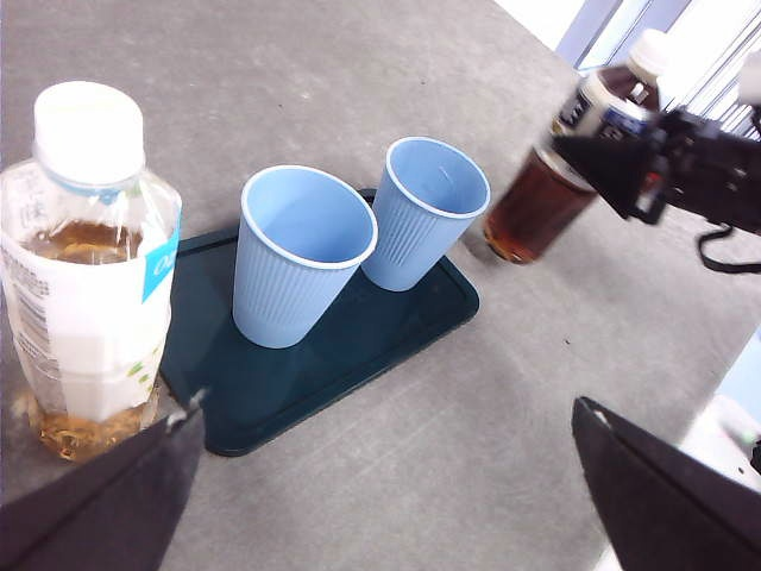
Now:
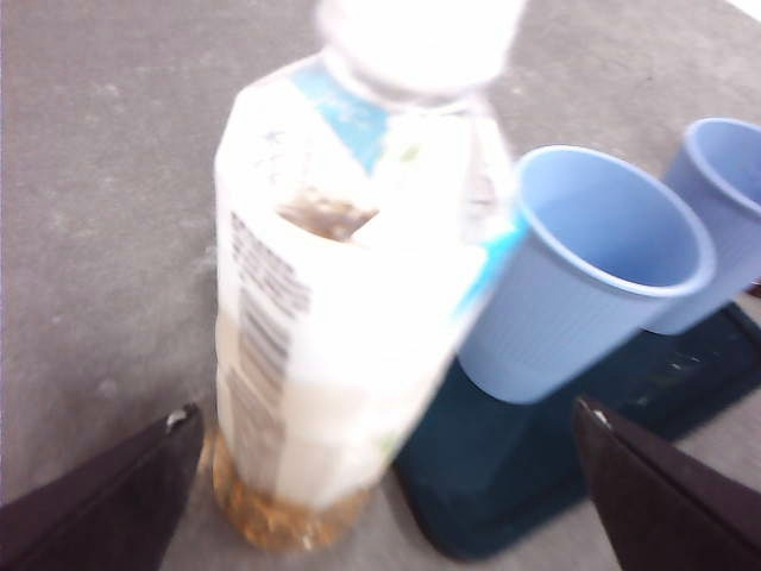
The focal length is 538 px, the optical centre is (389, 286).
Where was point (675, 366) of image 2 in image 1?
[403, 314]
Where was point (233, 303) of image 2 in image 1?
[12, 293]
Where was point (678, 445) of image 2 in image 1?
[397, 367]
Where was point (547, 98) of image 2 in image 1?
[331, 102]
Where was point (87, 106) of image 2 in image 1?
out of view
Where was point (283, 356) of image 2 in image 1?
[44, 321]
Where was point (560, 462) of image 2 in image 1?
[307, 385]
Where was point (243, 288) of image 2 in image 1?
[14, 284]
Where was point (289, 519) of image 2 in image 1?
[84, 435]
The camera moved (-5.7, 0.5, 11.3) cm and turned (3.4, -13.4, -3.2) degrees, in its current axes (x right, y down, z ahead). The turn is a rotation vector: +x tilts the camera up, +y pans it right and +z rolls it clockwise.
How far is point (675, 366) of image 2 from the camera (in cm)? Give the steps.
Same point in image 1: (403, 314)
Lens distortion: small
Corrected for the turn = (403, 314) rotated by (-3.4, 13.4, 3.2) degrees = (530, 352)
Disparity in x = 530 − 675 = -145 px
Pixels from centre = 530 − 389 = 141 px
Depth = (focal length × move right − pixels from centre × move ahead) / disparity = (538 × (-5.7) − 141 × 11.3) / (-145) = (-3066.6 − 1593.3) / (-145) = -4659.9 / (-145) = 32.1 cm
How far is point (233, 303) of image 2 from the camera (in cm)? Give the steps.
Same point in image 1: (12, 293)
Lens distortion: small
Corrected for the turn = (12, 293) rotated by (-3.4, 13.4, 3.2) degrees = (175, 307)
Disparity in x = 175 − 233 = -58 px
Pixels from centre = 175 − 389 = -214 px
Depth = (focal length × move right − pixels from centre × move ahead) / disparity = (538 × (-5.7) − (-214) × 11.3) / (-58) = (-3066.6 − (-2418.2)) / (-58) = -648.4 / (-58) = 11.2 cm
